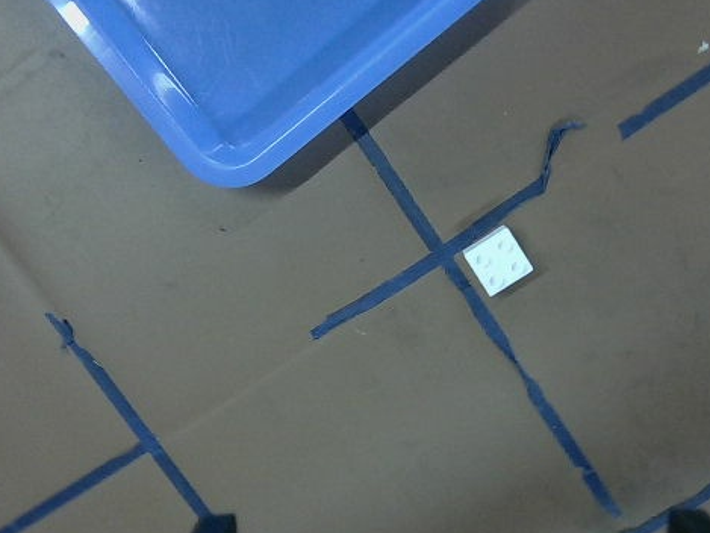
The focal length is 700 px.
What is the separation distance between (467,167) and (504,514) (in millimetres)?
239

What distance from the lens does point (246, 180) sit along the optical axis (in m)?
0.427

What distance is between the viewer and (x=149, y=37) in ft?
1.479

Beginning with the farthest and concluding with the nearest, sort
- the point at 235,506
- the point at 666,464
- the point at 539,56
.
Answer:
the point at 235,506 → the point at 666,464 → the point at 539,56

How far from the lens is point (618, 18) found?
422 millimetres

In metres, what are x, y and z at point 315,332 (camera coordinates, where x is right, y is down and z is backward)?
(-0.026, 0.044, -0.472)

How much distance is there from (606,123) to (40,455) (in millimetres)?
443

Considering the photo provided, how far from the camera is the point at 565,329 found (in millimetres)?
455

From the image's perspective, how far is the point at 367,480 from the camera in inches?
19.09

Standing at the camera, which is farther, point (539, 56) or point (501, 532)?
point (501, 532)

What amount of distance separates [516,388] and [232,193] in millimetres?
227

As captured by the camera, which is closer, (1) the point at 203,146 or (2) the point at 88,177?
(1) the point at 203,146

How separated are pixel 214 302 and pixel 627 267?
0.891 ft

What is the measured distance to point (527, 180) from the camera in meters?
0.443

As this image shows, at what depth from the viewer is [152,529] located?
1.658 feet

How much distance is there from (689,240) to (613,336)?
78 millimetres

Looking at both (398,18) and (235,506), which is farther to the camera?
(235,506)

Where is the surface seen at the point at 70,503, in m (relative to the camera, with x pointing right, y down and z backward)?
(-0.201, 0.168, -0.508)

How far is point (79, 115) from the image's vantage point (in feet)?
1.523

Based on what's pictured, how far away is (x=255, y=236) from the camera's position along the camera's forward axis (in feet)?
1.527

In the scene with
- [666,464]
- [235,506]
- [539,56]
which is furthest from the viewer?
[235,506]

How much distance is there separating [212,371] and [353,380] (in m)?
0.096

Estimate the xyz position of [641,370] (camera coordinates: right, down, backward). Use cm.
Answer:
(18.9, 6.9, -45.5)
